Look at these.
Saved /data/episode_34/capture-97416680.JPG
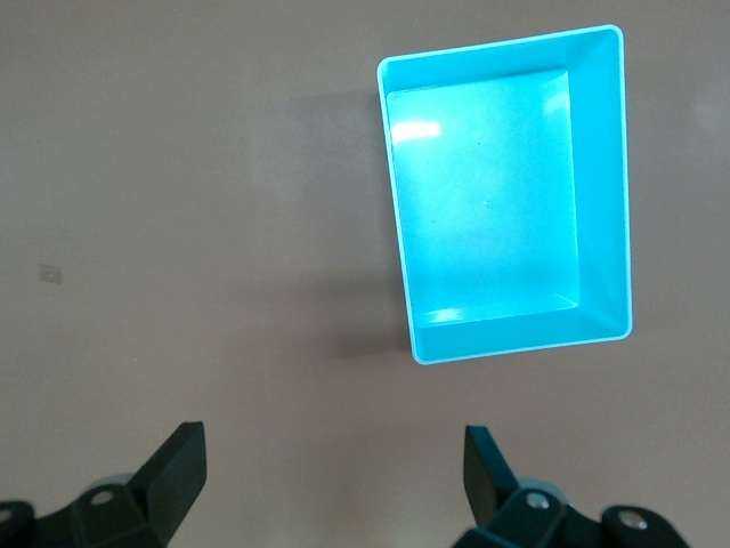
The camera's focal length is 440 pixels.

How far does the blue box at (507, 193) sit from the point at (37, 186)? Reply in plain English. That's roughly 23.2 inches.
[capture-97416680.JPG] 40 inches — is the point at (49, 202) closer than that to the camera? Yes
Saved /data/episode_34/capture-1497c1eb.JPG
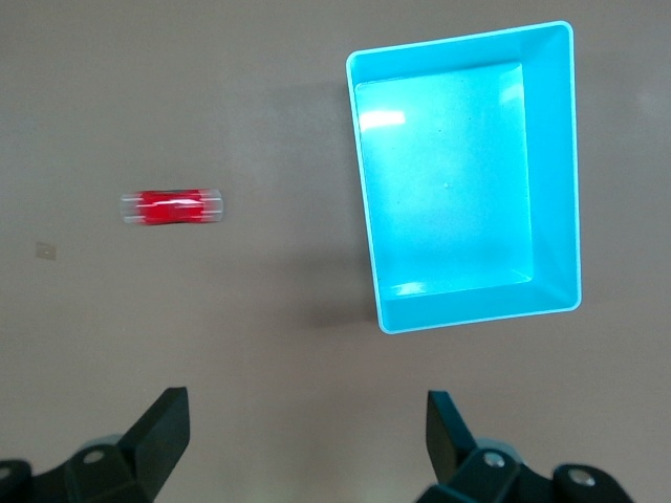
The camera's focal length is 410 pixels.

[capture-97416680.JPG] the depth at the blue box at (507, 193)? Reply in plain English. I'd say 21.6 inches.
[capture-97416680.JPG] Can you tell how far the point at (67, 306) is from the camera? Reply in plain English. About 22.7 inches from the camera.
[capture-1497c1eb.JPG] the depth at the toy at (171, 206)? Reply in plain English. Maybe 21.8 inches.
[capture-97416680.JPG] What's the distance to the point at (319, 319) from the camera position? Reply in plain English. It's 22.7 inches away.
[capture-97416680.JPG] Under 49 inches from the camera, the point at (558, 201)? Yes
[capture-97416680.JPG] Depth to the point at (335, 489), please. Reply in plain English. About 24.3 inches from the camera.
